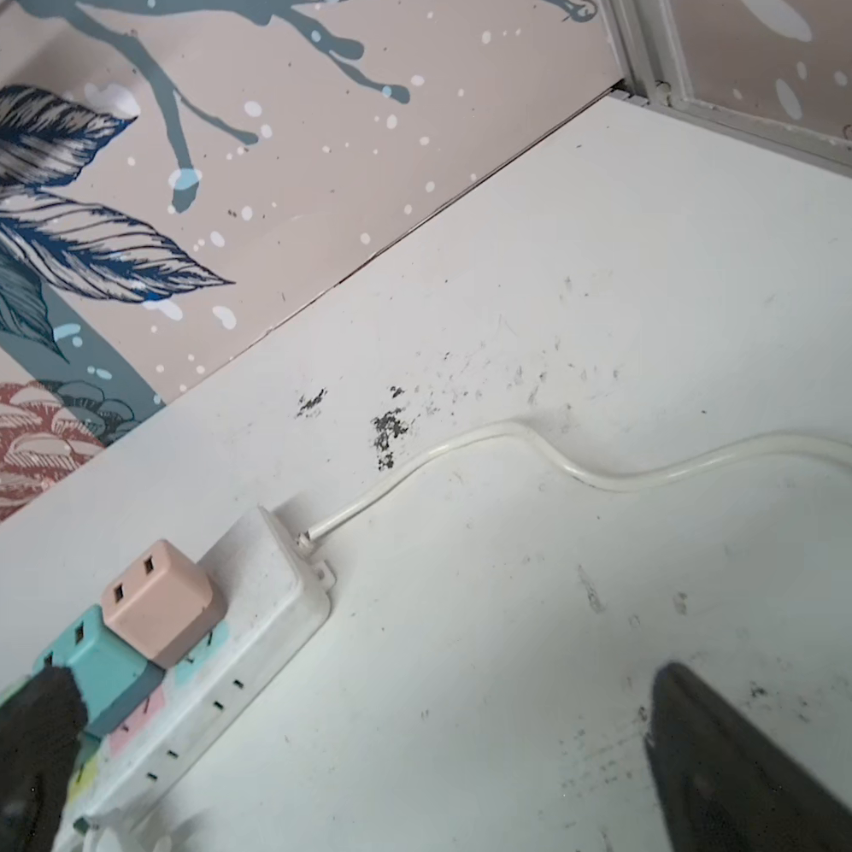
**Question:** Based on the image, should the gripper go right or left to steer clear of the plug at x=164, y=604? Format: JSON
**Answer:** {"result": "right"}

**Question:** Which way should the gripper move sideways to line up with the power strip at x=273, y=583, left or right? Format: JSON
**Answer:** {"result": "left"}

